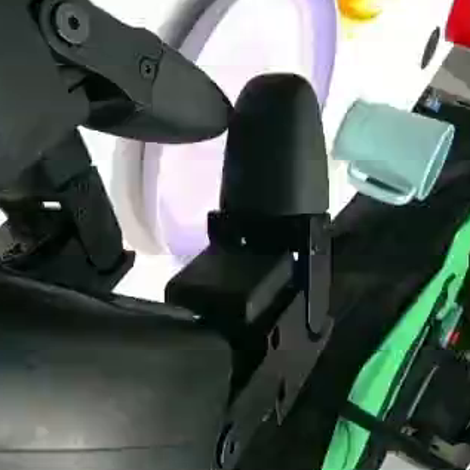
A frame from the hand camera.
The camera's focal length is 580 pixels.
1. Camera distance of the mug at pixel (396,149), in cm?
54.7 cm.
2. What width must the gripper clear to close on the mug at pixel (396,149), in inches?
4.3 in.
